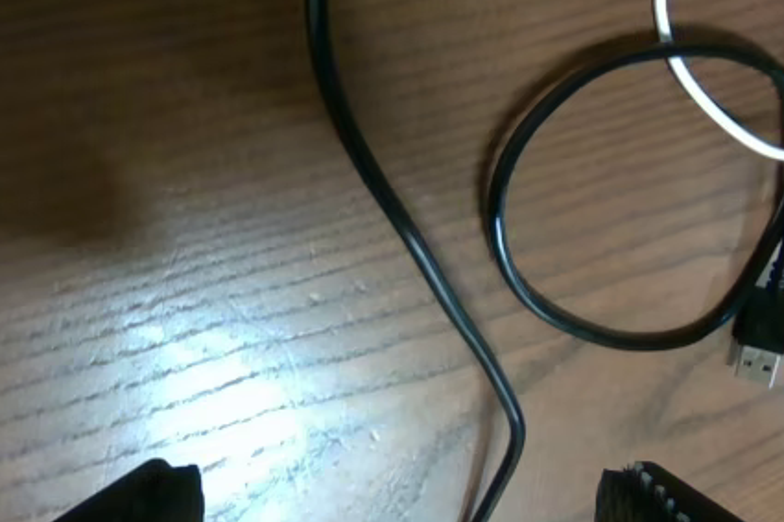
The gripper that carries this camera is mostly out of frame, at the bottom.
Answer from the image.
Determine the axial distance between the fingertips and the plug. Close to 11.1 centimeters.
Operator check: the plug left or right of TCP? Right!
